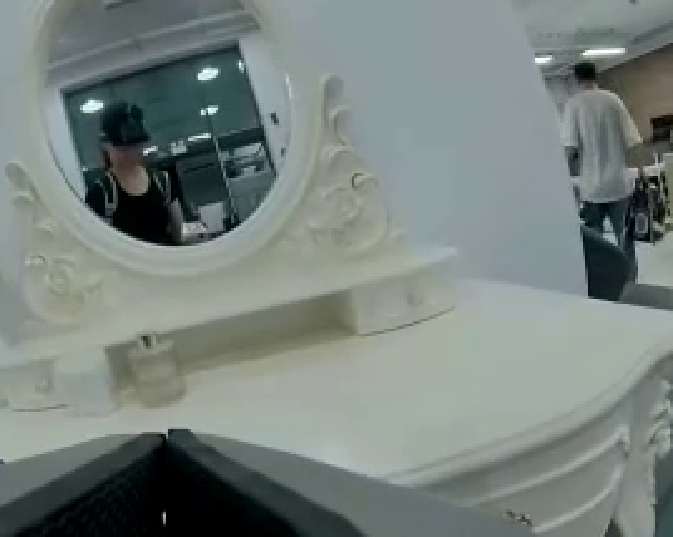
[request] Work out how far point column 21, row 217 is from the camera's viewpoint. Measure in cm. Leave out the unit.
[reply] 48.3
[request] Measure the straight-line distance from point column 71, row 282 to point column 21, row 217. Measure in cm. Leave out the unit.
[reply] 15.3
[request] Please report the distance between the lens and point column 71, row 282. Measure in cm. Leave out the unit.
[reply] 51.5
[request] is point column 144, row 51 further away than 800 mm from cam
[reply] Nope.
